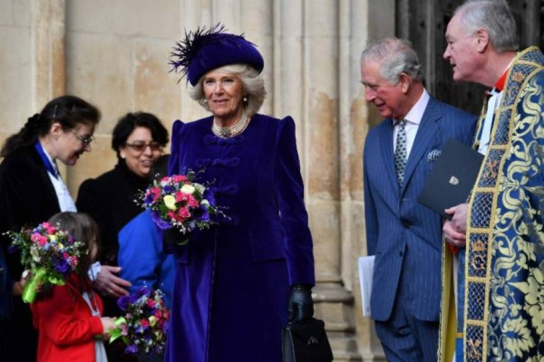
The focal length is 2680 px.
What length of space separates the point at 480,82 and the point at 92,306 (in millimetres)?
2649

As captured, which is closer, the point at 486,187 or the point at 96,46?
the point at 486,187

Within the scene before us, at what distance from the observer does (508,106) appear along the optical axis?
9.82 m

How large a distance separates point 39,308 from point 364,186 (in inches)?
62.5

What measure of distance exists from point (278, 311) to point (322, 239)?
4660 millimetres

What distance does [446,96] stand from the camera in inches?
681

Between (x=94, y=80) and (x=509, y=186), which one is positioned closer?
(x=509, y=186)

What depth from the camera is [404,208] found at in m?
11.6

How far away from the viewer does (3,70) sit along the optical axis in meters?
15.5

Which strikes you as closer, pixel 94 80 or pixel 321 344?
pixel 321 344

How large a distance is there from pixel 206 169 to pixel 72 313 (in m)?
1.26

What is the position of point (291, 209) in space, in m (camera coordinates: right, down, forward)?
(0.08, 0.12, 11.09)

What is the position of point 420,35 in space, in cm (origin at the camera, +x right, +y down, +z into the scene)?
(94, -93, 1698)

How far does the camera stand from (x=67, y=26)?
15883 mm

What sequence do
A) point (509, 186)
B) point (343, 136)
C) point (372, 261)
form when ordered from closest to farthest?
point (509, 186)
point (372, 261)
point (343, 136)

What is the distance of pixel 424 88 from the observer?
39.9 ft

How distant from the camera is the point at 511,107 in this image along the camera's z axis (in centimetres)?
980

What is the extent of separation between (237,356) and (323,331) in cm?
37

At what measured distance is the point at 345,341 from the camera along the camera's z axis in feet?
51.1

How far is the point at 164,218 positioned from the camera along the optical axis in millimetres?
10703

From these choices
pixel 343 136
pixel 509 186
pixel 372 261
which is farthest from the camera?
pixel 343 136

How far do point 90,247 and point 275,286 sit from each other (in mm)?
1505

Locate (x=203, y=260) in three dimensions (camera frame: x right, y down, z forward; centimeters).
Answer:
(-29, 33, 1118)
